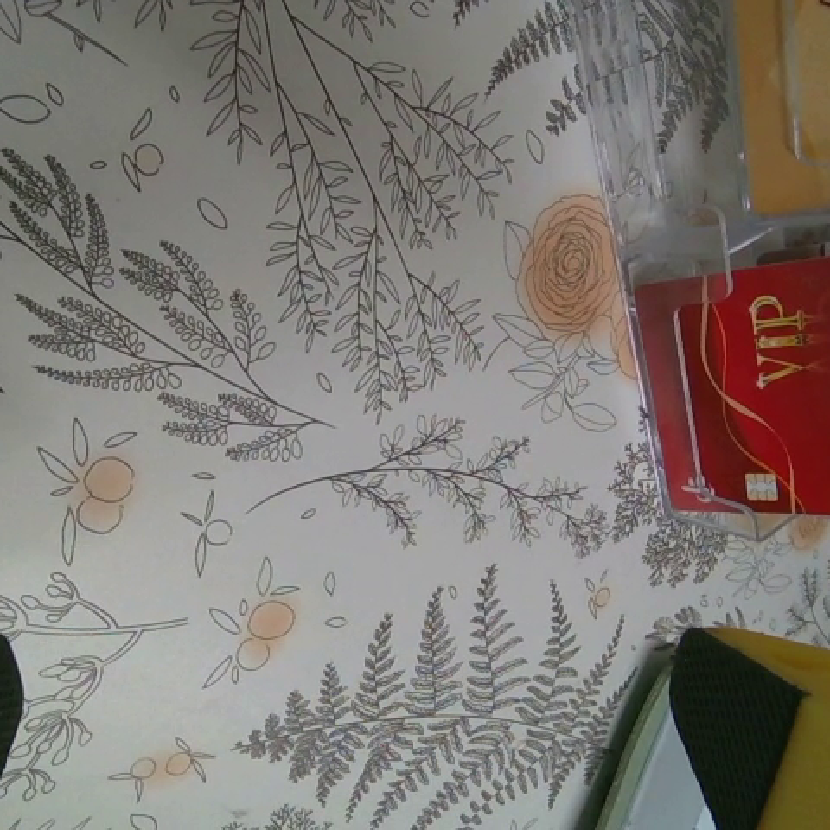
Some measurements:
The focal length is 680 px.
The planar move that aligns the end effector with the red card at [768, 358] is 12.4 cm to the right and 0.3 cm up.
